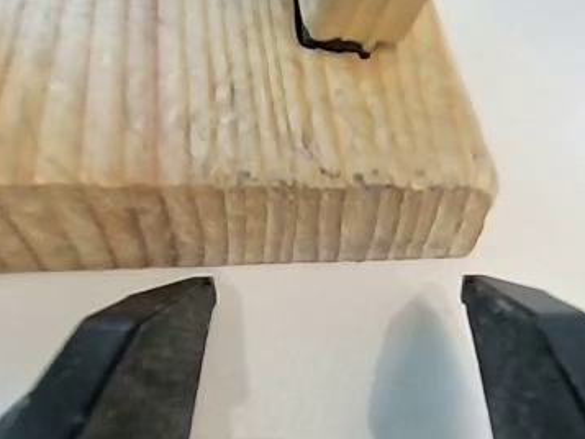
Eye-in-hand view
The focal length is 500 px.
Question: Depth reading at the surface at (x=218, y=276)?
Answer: 117 mm

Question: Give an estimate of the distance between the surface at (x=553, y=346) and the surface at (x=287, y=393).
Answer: 57 mm

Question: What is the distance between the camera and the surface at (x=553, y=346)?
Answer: 62 mm

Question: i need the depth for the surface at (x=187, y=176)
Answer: 97 mm

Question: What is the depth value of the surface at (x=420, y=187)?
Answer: 101 mm

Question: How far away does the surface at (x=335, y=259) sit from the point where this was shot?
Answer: 120 mm

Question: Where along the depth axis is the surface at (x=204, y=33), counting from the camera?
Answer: 120 mm

